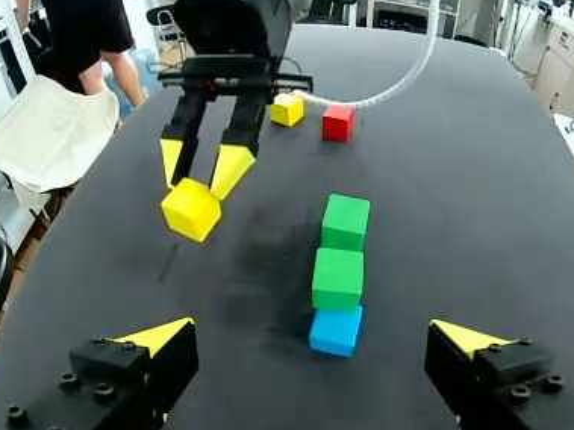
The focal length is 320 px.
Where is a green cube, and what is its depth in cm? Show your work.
Location: (336, 277)
Opposite edges: (337, 250), (337, 311)
Span in pixels = 311 − 250 = 61 px
Physical span ≈ 3.9 cm
Distance = focal length × physical span ÷ span in pixels = 320 × 3.9 ÷ 61 = 20.5 cm
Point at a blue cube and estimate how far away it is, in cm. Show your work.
Location: (333, 333)
Opposite edges: (313, 324), (358, 332)
Span in pixels = √((358 − 313)² + (332 − 324)²) = 46 px
Physical span ≈ 3.0 cm
Distance = focal length × physical span ÷ span in pixels = 320 × 3.0 ÷ 46 = 20.9 cm
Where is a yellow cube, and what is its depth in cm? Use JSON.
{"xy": [193, 209], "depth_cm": 21.1}
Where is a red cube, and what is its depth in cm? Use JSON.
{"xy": [341, 117], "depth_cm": 35.0}
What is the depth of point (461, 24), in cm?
232.9
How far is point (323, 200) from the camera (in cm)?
31.1
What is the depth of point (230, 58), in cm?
22.9
